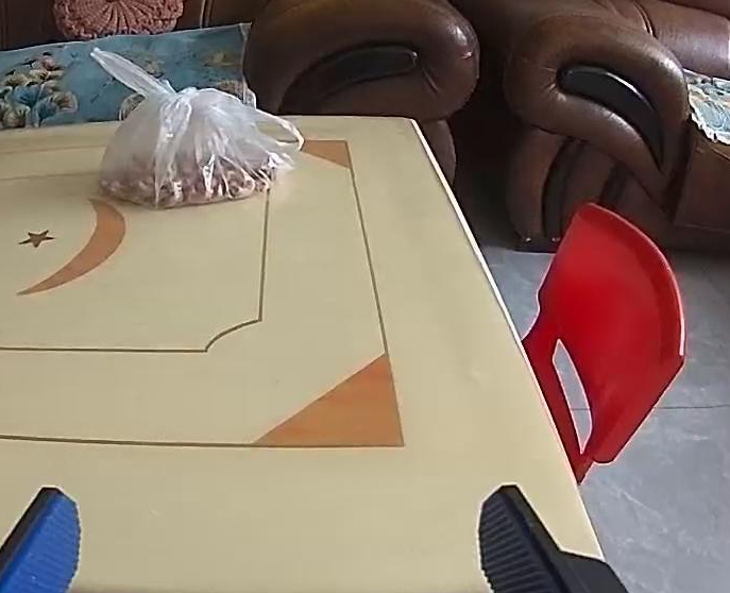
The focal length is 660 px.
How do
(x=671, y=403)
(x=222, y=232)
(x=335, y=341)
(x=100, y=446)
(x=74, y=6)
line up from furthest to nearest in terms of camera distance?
1. (x=74, y=6)
2. (x=671, y=403)
3. (x=222, y=232)
4. (x=335, y=341)
5. (x=100, y=446)

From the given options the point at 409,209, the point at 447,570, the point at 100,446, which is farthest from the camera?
the point at 409,209

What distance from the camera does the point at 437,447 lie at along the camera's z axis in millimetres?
430

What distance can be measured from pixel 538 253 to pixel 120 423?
1.32m

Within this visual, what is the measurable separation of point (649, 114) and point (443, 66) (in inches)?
20.66

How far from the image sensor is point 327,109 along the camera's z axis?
4.422 ft

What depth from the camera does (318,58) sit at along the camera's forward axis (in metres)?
1.29

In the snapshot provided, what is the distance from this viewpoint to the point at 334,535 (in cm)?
36.6

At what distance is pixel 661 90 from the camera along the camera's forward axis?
1.36m

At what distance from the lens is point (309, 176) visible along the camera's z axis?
2.569ft

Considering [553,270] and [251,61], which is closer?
[553,270]

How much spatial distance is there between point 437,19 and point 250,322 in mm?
967

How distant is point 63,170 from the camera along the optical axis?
0.78m

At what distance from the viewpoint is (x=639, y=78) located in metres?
1.35

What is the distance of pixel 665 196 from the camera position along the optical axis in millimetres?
1519

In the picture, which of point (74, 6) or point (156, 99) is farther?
point (74, 6)

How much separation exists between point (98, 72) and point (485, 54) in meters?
0.90

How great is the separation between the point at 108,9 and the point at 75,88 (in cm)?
40.3

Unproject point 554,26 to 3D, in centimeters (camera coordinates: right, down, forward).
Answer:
(42.5, -58.6, 130.2)

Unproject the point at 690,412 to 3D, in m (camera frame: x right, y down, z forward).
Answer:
(0.648, 0.218, 1.163)

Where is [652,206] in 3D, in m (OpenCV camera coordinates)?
(0.740, -0.231, 1.548)

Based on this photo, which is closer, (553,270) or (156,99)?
(156,99)

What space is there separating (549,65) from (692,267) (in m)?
0.71
